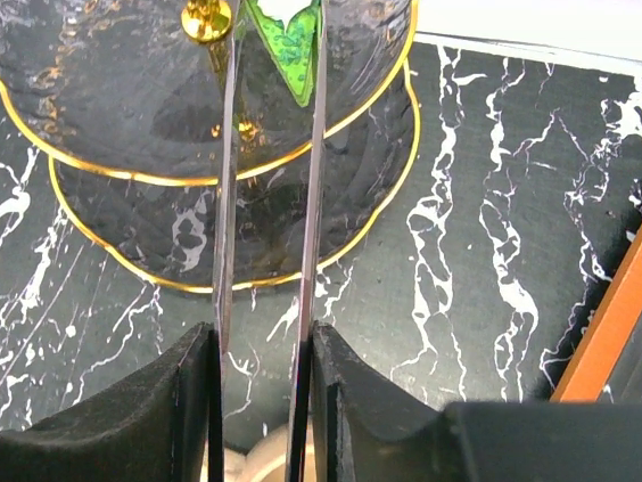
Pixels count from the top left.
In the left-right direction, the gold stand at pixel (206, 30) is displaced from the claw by 1 inch to the left.
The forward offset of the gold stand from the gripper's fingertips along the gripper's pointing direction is 6 inches.
